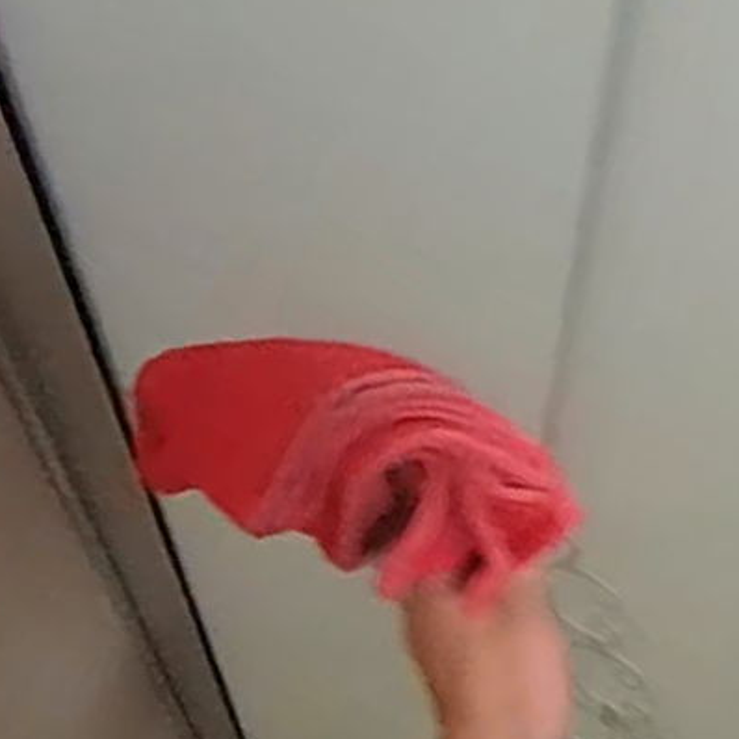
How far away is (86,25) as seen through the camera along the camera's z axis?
0.533m

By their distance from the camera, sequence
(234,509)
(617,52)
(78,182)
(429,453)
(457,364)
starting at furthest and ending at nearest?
1. (457,364)
2. (78,182)
3. (234,509)
4. (429,453)
5. (617,52)

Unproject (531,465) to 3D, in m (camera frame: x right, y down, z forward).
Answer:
(0.057, 0.034, 0.405)

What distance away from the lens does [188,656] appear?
1.067 meters

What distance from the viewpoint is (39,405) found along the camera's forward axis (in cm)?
79.5

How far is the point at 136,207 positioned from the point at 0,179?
121 millimetres

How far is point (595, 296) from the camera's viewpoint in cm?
36.9

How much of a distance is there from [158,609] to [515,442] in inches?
27.57

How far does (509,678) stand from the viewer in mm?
428

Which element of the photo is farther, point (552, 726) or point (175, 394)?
point (175, 394)

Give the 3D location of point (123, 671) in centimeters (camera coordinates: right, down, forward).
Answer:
(-20.5, 25.3, 97.7)

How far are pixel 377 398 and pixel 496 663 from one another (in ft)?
0.356

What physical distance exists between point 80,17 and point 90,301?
0.149 metres

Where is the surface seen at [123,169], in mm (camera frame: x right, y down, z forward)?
(-119, -96, 593)

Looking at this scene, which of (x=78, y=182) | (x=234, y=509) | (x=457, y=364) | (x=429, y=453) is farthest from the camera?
(x=457, y=364)

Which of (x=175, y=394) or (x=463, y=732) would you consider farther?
(x=175, y=394)

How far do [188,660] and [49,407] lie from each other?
36.1 centimetres

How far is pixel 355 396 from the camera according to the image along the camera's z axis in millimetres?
427

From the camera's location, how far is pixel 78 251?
0.601 m

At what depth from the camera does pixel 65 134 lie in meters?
0.559

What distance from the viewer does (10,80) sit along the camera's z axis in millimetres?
522

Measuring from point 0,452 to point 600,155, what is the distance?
0.572m

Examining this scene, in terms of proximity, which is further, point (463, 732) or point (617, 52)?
point (463, 732)
